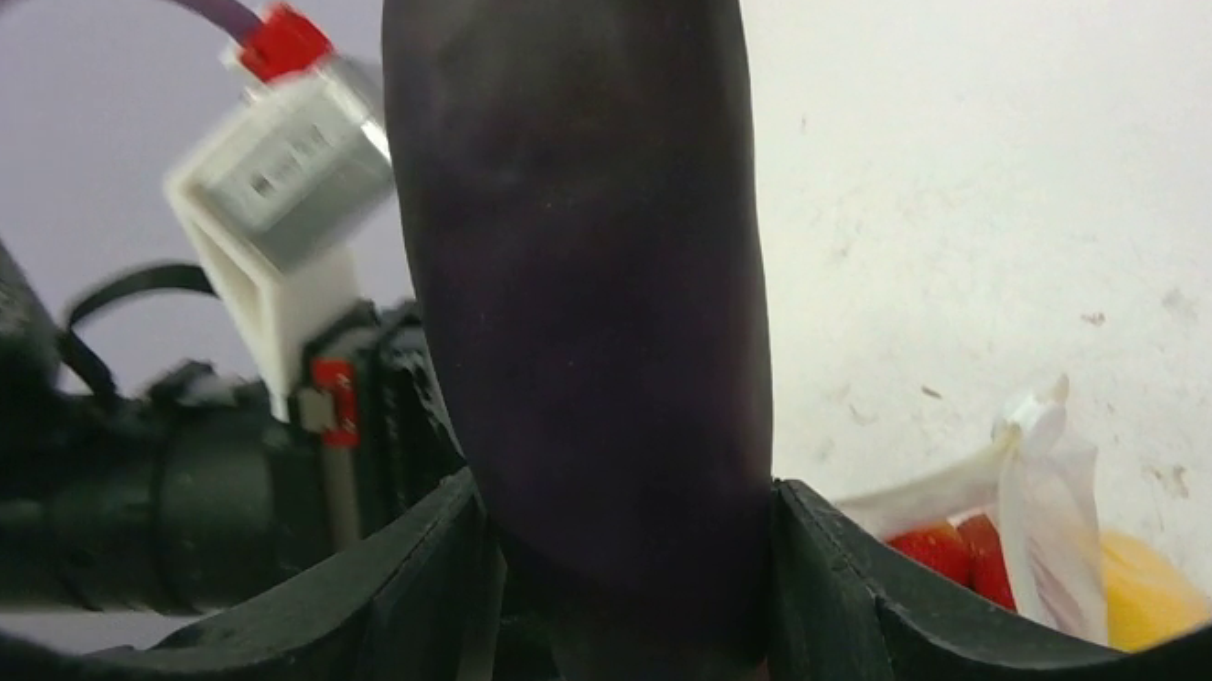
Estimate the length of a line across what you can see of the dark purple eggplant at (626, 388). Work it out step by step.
Real size ≈ 4.9 cm
Edges: (447, 402), (768, 378)
Size in the image = √((768 - 447)² + (402 - 378)²) = 322 px
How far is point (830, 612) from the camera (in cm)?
10.1
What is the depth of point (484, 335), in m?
0.11
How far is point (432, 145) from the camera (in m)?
0.10
